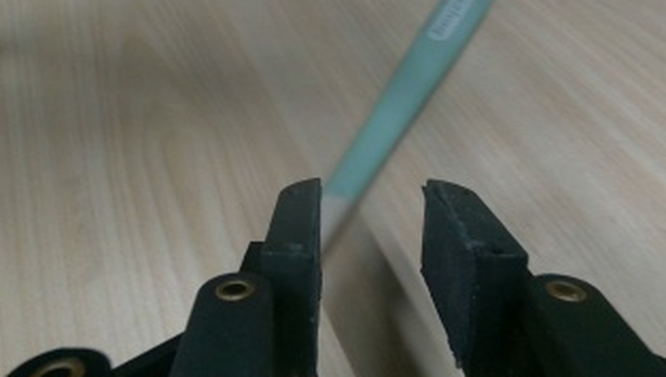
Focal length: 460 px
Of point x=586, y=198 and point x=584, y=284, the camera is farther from point x=586, y=198.
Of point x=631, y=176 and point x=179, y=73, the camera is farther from point x=179, y=73.
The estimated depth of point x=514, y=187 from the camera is 13 centimetres.
